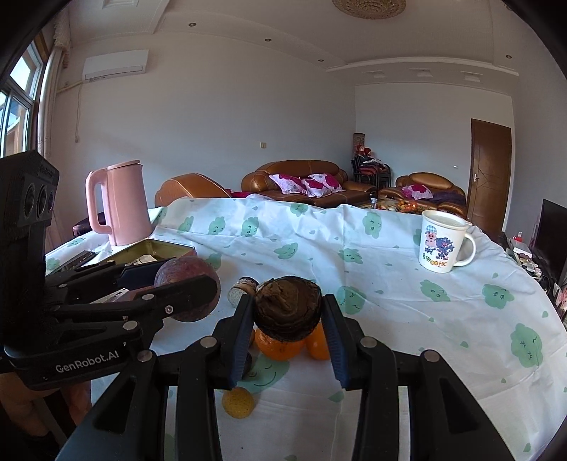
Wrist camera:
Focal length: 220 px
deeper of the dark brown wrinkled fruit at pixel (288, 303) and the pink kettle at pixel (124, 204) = the pink kettle
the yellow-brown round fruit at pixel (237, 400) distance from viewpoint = 12.9 cm
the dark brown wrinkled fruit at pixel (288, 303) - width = 3.3 cm
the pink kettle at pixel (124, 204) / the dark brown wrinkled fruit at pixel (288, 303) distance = 55.1 cm
